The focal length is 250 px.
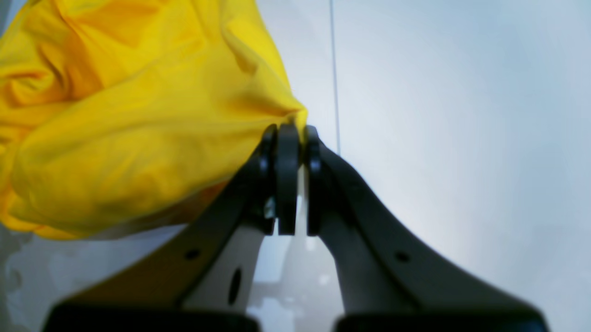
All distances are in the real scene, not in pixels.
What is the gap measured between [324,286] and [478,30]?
0.844 feet

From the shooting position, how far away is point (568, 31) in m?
0.204

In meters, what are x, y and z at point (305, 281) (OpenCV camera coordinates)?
(0.009, 0.103, 0.224)

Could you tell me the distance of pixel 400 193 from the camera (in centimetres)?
21.8

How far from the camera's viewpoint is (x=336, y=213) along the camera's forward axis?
0.080 metres

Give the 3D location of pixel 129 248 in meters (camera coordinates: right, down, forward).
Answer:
(-0.161, 0.079, 0.243)

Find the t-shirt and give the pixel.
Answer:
[139,115]

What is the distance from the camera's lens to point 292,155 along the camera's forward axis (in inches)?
3.61

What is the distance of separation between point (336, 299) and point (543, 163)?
0.206 meters

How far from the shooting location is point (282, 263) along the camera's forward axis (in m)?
0.228

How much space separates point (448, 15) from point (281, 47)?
5.85 inches

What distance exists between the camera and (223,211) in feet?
0.238

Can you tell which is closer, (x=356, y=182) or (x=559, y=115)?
(x=356, y=182)

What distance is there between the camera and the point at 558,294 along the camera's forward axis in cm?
19.9

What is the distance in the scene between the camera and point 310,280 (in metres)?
0.224

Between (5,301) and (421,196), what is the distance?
17.36 inches
